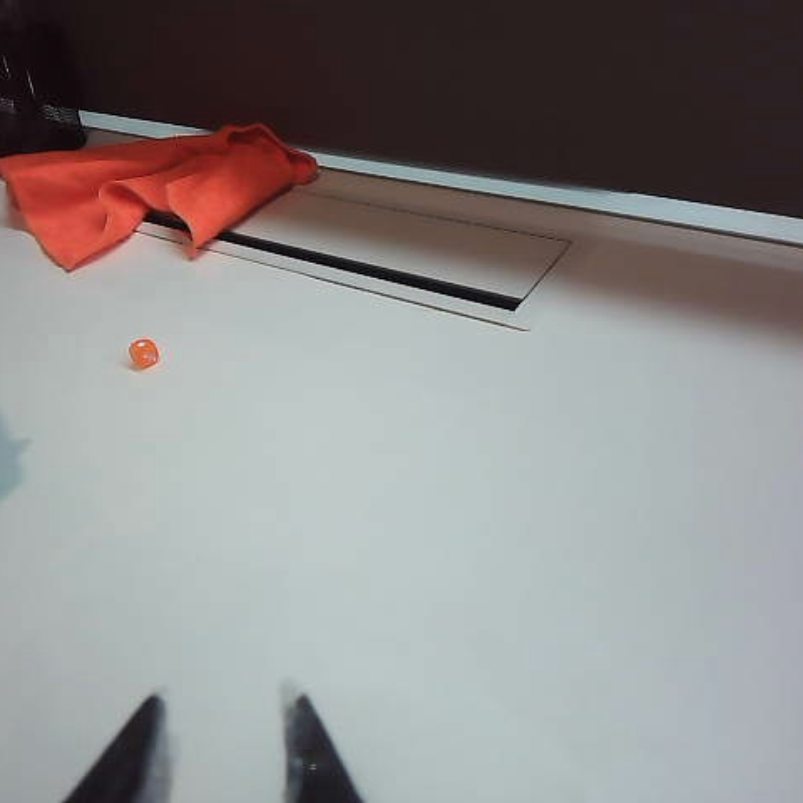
How far to go forward till I'm level with the tiny orange dice in inches? Roughly is fine. Answer in JSON.
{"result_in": 12}

I'm aiming for the tiny orange dice: left or right from here? Answer in JSON.
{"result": "left"}

